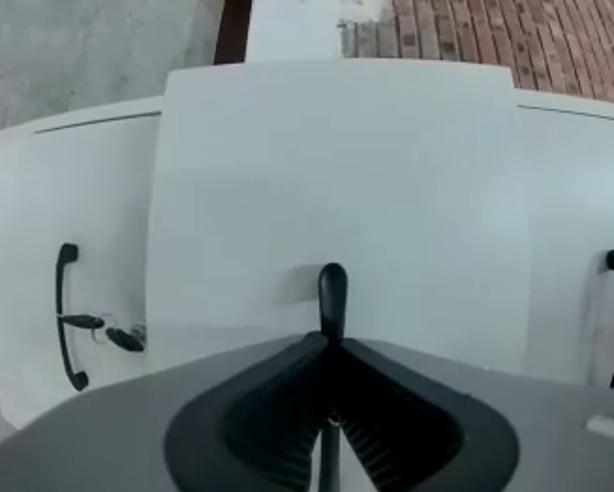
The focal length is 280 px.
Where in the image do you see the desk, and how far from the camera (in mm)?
(584,203), 133 mm

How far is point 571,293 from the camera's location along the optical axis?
5.39 inches

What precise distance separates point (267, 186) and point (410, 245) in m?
0.073

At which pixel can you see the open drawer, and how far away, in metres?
(331, 175), 0.130 metres

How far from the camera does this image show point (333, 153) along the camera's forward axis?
0.130 meters

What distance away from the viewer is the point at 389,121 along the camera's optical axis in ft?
0.411

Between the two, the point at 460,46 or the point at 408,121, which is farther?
the point at 460,46

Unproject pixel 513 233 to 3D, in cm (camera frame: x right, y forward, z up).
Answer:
(10.2, 12.0, 0.3)

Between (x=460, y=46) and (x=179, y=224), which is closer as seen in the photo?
(x=179, y=224)

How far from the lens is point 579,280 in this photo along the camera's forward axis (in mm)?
136

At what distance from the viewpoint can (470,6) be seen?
0.610 m

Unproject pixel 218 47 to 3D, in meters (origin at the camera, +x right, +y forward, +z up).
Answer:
(-0.265, 0.677, 0.559)

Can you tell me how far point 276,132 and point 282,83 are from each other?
27 millimetres

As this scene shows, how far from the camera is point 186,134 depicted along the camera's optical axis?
137 millimetres

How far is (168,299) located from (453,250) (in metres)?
0.148

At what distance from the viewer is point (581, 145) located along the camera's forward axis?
5.18 inches

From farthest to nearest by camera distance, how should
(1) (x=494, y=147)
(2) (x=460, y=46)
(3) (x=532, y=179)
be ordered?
(2) (x=460, y=46) > (3) (x=532, y=179) > (1) (x=494, y=147)

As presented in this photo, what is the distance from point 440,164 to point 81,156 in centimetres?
25.4

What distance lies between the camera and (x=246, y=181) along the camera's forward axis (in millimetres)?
135
